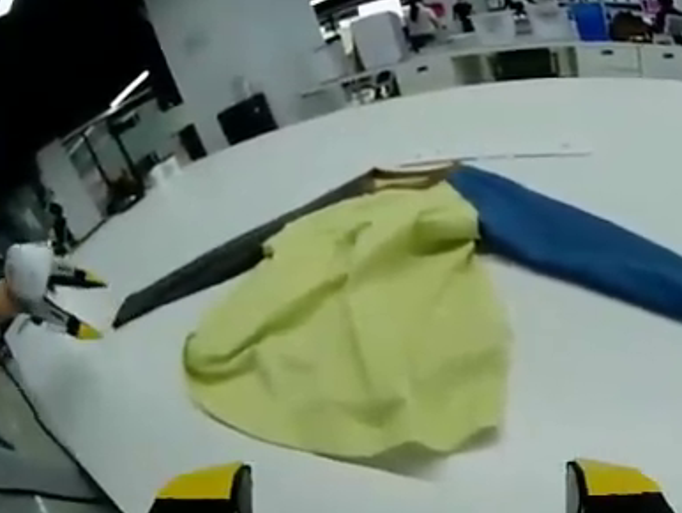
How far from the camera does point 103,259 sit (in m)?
0.965

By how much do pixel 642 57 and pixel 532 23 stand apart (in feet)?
2.303

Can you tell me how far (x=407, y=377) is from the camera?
0.221 m

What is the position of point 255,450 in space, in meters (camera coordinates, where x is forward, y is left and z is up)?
(0.239, 0.067, -0.135)

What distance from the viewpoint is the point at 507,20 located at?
1.803 meters

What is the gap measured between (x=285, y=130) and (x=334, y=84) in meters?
1.427

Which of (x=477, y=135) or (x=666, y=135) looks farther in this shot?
(x=477, y=135)

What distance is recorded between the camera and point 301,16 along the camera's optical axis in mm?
3016

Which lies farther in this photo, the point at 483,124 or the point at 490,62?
the point at 490,62

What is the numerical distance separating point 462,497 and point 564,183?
1.187ft

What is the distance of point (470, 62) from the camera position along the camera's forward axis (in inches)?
90.40

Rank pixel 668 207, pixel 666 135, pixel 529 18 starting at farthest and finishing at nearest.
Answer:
pixel 529 18, pixel 666 135, pixel 668 207

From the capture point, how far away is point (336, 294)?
1.117ft

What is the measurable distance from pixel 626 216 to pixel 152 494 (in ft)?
1.635

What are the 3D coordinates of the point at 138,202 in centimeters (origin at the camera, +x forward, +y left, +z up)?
(151.4, 92.3, 26.5)

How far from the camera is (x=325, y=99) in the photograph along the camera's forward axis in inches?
113.27

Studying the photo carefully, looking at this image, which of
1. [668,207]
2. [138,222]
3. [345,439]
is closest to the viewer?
[345,439]

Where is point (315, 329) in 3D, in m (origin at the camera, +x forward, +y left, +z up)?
(0.314, 0.023, -0.062)

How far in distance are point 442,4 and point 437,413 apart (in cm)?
650.6

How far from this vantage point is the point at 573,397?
177 millimetres

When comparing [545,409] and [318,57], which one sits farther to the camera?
[318,57]

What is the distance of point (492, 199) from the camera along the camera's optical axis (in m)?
0.379

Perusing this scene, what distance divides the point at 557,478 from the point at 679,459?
0.073m
